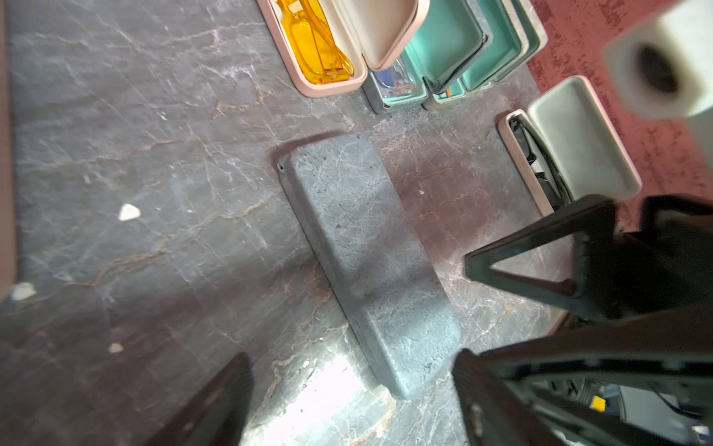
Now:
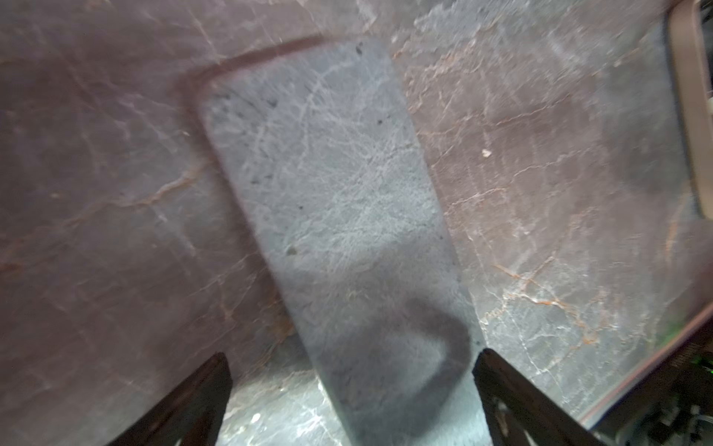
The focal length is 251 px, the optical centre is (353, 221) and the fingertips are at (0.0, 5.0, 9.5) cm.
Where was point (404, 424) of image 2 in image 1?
[406, 331]
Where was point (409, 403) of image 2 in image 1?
[407, 318]
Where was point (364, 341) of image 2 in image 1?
[378, 277]
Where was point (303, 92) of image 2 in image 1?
[337, 154]
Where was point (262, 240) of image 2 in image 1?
[323, 220]
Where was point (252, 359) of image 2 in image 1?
[302, 318]
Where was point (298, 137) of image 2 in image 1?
[336, 173]
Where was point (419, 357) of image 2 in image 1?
[408, 289]
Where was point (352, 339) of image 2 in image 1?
[372, 275]
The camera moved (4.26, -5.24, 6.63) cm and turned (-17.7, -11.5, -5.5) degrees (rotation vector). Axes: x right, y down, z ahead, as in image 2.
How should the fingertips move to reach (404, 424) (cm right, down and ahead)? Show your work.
Same point in image 1: (406, 331)
Lens distortion: small
With the camera's turn undone = (406, 331) rotated by (17.7, 11.5, 5.5) degrees = (448, 257)
Disparity in y = 257 − 424 = -167 px
Pixels from centre = 257 − 221 = 36 px
Depth = (focal length × move down − pixels from centre × move ahead) / disparity = (251 × (-5.24) − 36 × 6.63) / (-167) = (-1315.24 − 238.68) / (-167) = -1553.92 / (-167) = 9.3 cm
Right of the camera ≈ 1.9 cm
Down from the camera ≈ 7.1 cm
Offset = (right, down, depth) − fingertips = (1.9, 7.1, 9.3) − (0.0, 5.0, 9.5) = (1.9, 2.1, -0.2) cm
Between the fingers? maybe
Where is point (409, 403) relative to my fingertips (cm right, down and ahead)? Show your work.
Same point in image 1: (407, 318)
Lens distortion: small
With the camera's turn undone = (407, 318) rotated by (17.7, 11.5, 5.5) degrees = (451, 246)
Disparity in y = 246 − 403 = -157 px
Pixels from centre = 246 − 221 = 25 px
Depth = (focal length × move down − pixels from centre × move ahead) / disparity = (251 × (-5.24) − 25 × 6.63) / (-157) = (-1315.24 − 165.75) / (-157) = -1480.99 / (-157) = 9.4 cm
Right of the camera ≈ 2.1 cm
Down from the camera ≈ 6.4 cm
Offset = (right, down, depth) − fingertips = (2.1, 6.4, 9.4) − (0.0, 5.0, 9.5) = (2.1, 1.4, -0.1) cm
Between the fingers? maybe
